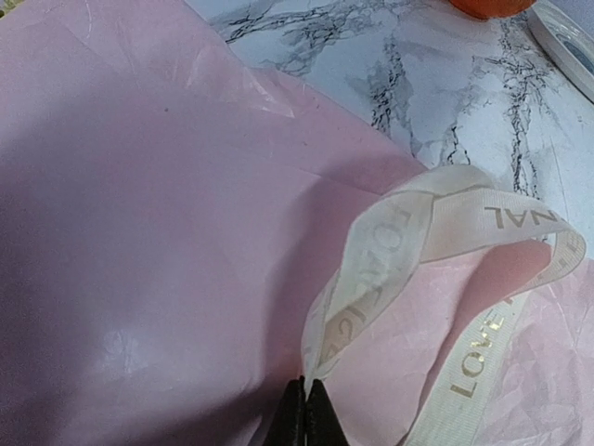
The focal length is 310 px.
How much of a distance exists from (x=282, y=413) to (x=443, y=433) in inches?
2.25

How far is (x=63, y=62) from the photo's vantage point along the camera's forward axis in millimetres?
117

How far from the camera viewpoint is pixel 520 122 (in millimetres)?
178

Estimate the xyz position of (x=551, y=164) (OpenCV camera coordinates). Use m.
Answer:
(0.174, -0.045, 0.169)

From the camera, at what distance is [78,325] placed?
0.084m

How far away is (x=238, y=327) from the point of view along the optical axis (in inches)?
3.74

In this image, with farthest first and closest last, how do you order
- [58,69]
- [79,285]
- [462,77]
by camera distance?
[462,77] > [58,69] > [79,285]

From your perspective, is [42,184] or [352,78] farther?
[352,78]

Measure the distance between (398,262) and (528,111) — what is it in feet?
0.655

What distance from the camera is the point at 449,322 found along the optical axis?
10.2cm

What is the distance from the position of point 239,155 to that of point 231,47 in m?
0.095

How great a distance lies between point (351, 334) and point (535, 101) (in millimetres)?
242

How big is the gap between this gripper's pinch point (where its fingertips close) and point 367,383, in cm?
2.0

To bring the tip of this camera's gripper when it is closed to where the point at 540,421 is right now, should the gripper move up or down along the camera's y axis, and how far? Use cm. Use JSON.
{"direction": "down", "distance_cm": 1.8}

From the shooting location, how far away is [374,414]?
0.089 metres

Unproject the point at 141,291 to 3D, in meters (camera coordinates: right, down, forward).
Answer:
(-0.053, 0.020, 0.092)

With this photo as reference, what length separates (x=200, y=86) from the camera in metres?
0.125

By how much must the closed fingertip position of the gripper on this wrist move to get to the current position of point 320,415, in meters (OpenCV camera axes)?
(0.004, -0.006, -0.023)

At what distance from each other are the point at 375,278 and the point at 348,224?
0.031 metres

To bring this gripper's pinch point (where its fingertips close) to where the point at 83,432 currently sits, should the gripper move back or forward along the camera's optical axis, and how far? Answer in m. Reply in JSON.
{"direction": "back", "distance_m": 0.021}

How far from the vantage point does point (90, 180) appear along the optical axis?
0.334ft

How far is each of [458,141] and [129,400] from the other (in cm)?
19.5

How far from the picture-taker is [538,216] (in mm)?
87

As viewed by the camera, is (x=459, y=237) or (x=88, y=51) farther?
(x=88, y=51)

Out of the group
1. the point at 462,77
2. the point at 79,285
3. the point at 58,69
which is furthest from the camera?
the point at 462,77

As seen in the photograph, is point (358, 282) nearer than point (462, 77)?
Yes

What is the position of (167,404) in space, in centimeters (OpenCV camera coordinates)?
(-4.2, 5.4, 8.0)
